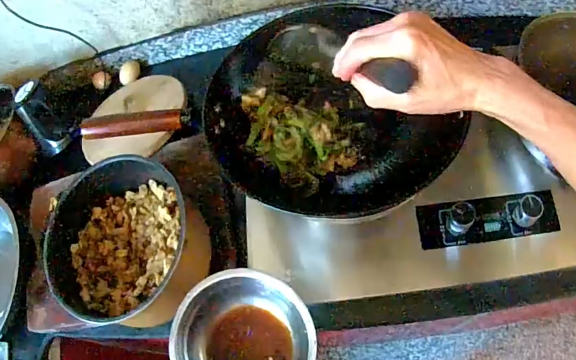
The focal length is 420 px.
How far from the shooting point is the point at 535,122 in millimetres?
267

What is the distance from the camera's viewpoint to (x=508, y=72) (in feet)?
0.921

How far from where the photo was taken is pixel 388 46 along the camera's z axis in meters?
0.281

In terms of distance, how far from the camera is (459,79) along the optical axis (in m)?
0.274

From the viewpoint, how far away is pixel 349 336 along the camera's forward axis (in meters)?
1.290

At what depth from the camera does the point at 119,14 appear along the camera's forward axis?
75.5 cm

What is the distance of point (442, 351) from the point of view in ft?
4.023

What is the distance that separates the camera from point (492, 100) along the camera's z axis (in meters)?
0.279
